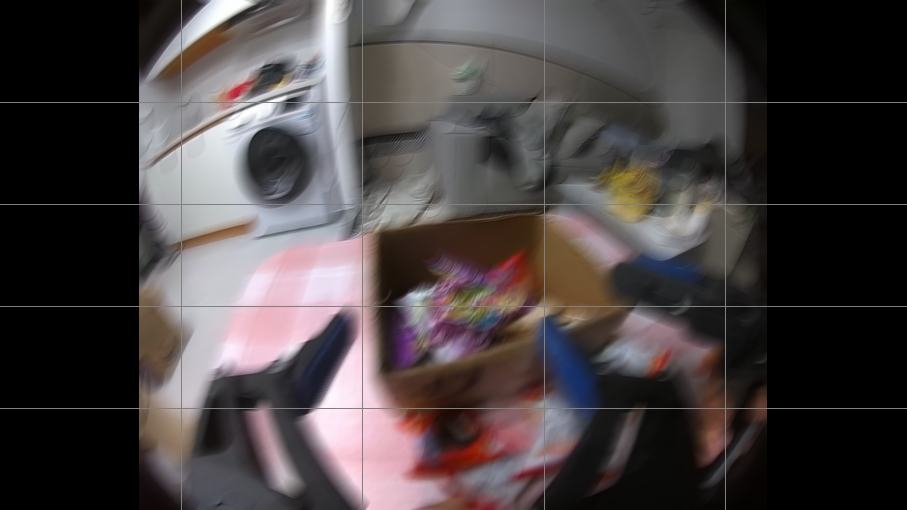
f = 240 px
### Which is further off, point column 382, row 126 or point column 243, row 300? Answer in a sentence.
Seen from the camera, of point column 382, row 126 and point column 243, row 300 the further one is point column 382, row 126.

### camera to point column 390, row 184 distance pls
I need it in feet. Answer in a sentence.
The camera sees point column 390, row 184 at a depth of 6.8ft.

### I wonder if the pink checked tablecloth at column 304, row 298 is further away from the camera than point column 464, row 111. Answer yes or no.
no

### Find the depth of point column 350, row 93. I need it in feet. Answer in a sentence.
The photo places point column 350, row 93 at a depth of 5.1ft.

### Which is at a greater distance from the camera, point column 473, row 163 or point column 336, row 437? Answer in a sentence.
Of point column 473, row 163 and point column 336, row 437, the one farther from the camera is point column 473, row 163.

